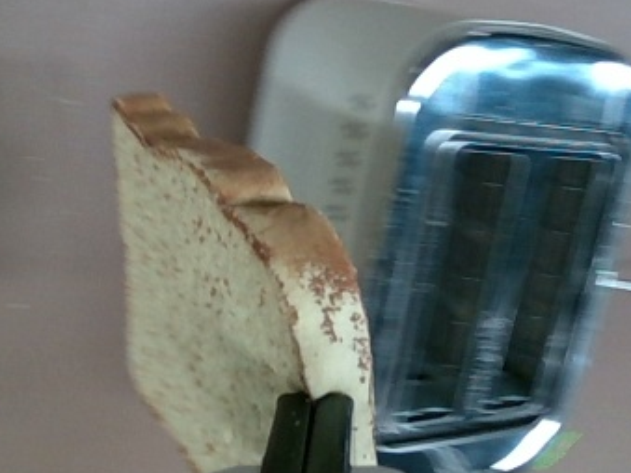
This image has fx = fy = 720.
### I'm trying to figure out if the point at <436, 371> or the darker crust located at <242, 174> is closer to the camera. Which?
The darker crust located at <242, 174> is closer to the camera.

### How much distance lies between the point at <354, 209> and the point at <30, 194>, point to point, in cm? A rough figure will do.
21 centimeters

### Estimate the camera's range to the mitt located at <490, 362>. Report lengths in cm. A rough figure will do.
This image doesn't seem to have a mitt in it.

